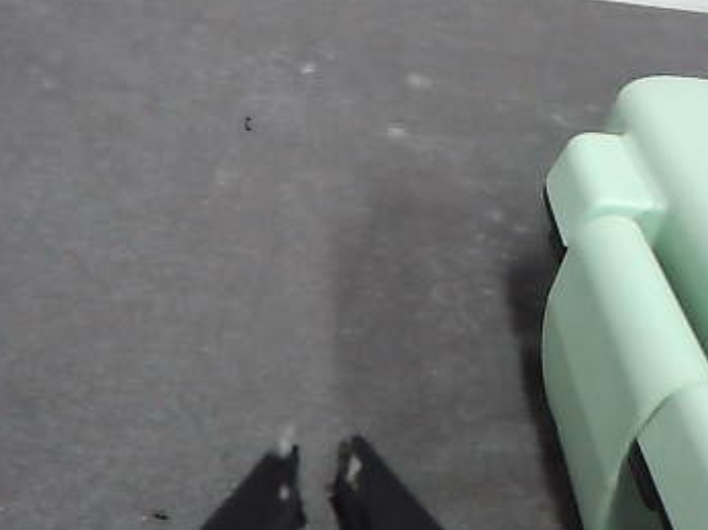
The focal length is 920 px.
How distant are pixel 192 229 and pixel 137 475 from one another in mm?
132

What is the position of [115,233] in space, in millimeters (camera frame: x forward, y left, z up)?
(365, 95, 13)

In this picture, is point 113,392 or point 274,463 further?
point 113,392

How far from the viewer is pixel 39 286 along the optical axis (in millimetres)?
332

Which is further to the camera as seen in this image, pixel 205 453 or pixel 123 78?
pixel 123 78

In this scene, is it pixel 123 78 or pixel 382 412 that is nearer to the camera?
pixel 382 412

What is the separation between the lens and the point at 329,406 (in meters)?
0.30

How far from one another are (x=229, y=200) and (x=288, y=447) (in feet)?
0.48

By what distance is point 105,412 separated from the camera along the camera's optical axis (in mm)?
286

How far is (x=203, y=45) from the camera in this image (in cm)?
53.6

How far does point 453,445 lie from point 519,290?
3.77 inches

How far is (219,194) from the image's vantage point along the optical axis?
40.1 centimetres

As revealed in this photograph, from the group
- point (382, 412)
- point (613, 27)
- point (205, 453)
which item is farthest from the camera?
point (613, 27)

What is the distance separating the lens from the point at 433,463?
288mm

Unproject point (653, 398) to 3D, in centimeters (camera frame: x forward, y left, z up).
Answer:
(21.9, -7.0, -3.1)

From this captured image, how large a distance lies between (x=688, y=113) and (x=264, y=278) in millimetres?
162

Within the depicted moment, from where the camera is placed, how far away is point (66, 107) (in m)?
0.45

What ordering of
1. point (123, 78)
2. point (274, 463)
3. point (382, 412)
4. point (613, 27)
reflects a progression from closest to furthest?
point (274, 463), point (382, 412), point (123, 78), point (613, 27)

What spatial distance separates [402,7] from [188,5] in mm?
149

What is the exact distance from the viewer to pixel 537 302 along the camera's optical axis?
0.37 m

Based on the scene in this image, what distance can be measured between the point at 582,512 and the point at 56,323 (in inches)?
7.16

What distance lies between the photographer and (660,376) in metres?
0.22

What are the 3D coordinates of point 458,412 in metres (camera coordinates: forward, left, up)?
(0.309, -0.034, -0.049)
